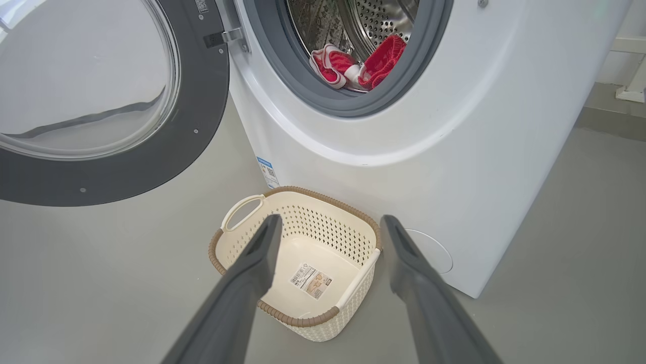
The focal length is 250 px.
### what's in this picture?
A gripper's two dark fingers point toward a cream perforated basket on a grey floor, in front of an open white front-loading washing machine with red and white fabric inside.

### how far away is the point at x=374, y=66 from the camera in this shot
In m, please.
By my estimate, the point at x=374, y=66 is 0.402 m from the camera.

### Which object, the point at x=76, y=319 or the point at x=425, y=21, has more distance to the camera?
Comparing the point at x=76, y=319 with the point at x=425, y=21, the object at greater depth is the point at x=76, y=319.

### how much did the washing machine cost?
Can't tell from a photo.

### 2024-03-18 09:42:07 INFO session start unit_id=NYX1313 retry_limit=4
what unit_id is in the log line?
The unit_id is NYX1313.

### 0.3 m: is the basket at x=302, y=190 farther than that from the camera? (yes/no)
yes

